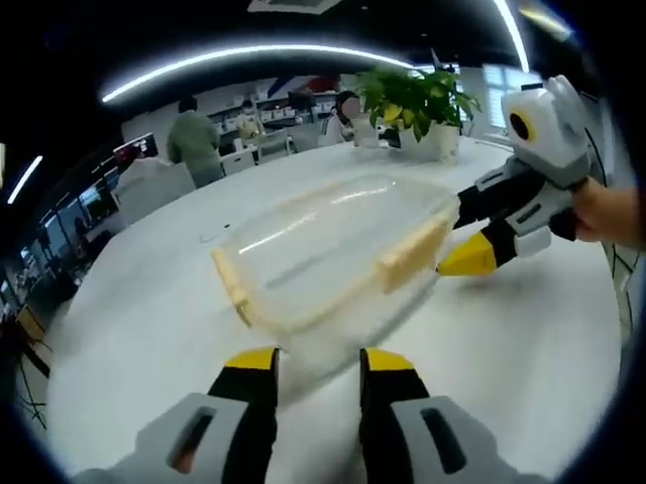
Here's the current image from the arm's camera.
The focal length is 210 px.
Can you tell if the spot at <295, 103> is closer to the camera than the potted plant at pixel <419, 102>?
no
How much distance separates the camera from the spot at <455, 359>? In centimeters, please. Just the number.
10.8
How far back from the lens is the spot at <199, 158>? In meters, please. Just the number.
1.860
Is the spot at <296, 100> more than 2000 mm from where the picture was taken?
yes
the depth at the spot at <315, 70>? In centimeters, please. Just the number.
457.2
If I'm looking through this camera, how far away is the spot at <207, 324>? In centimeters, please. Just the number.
17.4
